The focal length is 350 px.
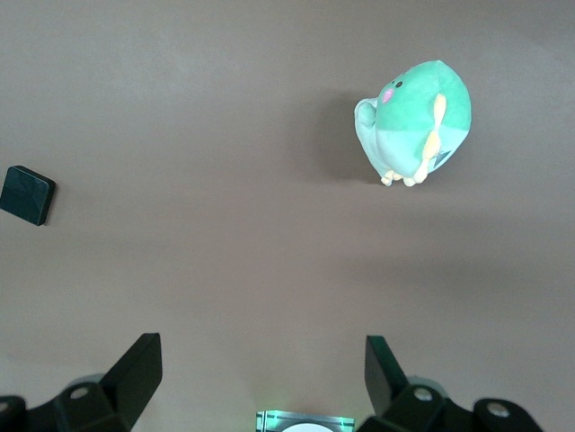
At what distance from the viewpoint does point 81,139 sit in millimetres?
569

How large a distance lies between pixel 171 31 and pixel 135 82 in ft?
0.317

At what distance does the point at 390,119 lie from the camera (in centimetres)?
38.4

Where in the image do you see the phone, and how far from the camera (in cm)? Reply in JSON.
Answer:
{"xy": [26, 194], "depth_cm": 58.1}

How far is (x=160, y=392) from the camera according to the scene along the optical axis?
68.0 cm

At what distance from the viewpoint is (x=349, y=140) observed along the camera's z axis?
549 mm

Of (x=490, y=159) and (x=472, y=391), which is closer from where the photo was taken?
(x=490, y=159)

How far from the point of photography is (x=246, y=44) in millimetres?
522

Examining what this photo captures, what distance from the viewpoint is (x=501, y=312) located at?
60.2cm

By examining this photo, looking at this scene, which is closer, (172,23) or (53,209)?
(172,23)

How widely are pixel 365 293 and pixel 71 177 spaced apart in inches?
21.34

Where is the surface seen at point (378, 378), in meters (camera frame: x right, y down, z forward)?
(0.032, 0.058, 0.126)

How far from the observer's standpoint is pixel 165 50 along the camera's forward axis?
1.738 ft

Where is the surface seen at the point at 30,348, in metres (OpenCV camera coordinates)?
(-0.506, 0.256, 0.673)

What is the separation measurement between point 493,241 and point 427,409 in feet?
1.847

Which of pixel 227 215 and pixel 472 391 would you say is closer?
pixel 227 215

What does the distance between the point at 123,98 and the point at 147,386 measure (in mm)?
529

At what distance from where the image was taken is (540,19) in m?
0.493
